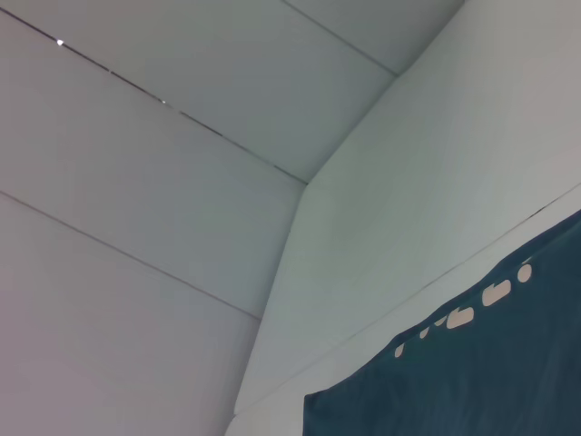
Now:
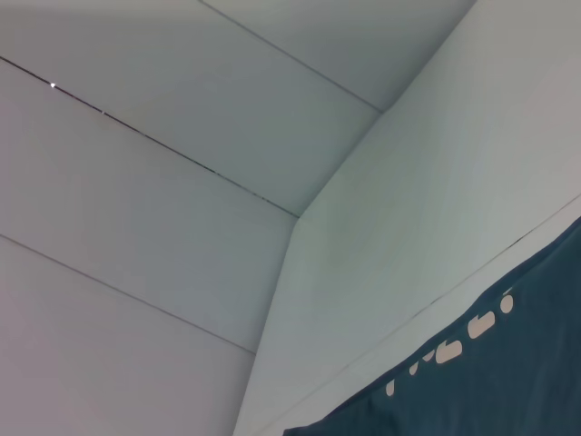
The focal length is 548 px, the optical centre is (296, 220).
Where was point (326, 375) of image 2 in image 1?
[332, 340]
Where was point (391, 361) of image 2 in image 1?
[400, 327]
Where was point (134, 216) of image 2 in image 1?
[140, 177]
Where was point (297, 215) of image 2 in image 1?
[305, 182]
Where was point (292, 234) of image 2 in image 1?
[299, 200]
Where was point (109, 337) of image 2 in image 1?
[114, 297]
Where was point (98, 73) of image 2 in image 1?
[104, 28]
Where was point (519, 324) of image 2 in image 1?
[537, 293]
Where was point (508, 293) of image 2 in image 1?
[527, 263]
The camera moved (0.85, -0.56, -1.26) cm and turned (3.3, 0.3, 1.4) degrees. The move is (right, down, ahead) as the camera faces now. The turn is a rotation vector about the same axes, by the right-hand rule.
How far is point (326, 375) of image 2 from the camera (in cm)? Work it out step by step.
Same point in image 1: (332, 340)
Lens distortion: small
With the camera's turn undone = (332, 340) rotated by (-3.3, -0.3, -1.4) degrees = (333, 373)
Shift in x = 333 − 326 = 7 px, too small to triangulate
Depth by eye ≈ 72.8 cm
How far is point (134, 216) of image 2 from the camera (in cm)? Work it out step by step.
Same point in image 1: (140, 177)
Lens distortion: small
With the camera's turn undone = (140, 177) rotated by (-3.3, -0.3, -1.4) degrees = (137, 212)
Shift in y = 212 − 216 = -4 px, too small to triangulate
Depth by eye ≈ 116.1 cm
